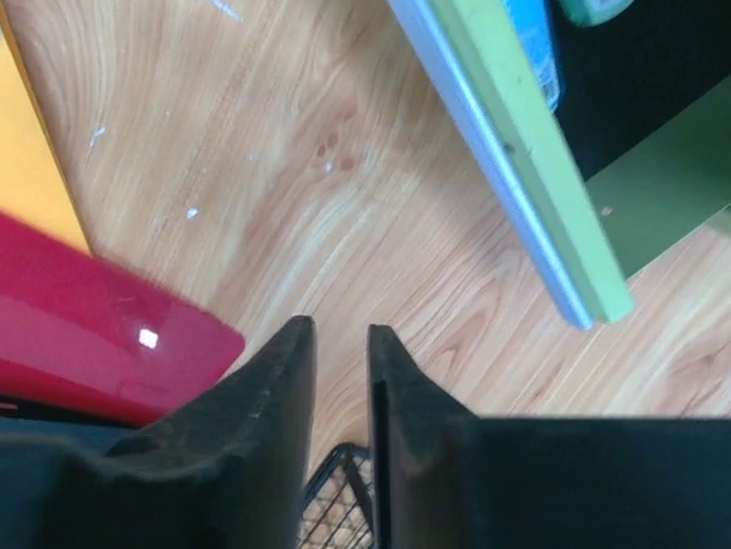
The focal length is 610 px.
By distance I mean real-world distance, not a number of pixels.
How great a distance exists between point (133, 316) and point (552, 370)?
209mm

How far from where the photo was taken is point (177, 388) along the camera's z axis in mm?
243

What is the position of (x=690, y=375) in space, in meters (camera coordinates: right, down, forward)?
(0.195, 0.060, 0.363)

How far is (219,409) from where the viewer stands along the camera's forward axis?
89mm

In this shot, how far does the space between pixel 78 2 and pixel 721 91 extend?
0.23 meters

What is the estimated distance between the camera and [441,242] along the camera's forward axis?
0.836 ft

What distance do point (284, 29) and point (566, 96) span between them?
10.3 centimetres

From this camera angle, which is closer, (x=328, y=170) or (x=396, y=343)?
(x=396, y=343)

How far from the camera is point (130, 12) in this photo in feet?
0.58

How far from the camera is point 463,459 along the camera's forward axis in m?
0.03

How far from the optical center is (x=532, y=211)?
0.565 ft

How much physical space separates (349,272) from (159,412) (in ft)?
0.31

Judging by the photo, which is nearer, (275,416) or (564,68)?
(275,416)

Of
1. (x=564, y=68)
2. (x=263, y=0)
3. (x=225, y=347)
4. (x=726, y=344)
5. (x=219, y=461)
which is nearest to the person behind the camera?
(x=219, y=461)

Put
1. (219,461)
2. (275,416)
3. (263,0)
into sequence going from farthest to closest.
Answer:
(263,0) → (275,416) → (219,461)

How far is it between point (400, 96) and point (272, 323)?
0.333ft

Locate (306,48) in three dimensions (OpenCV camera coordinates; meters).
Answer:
(-0.020, -0.075, 0.198)

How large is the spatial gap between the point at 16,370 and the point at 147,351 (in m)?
0.04

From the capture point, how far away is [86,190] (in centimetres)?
19.6

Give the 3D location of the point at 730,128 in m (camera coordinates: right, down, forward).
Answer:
(0.132, -0.053, 0.218)

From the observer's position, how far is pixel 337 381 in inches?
10.71

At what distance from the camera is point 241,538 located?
0.07m

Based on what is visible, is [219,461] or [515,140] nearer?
[219,461]
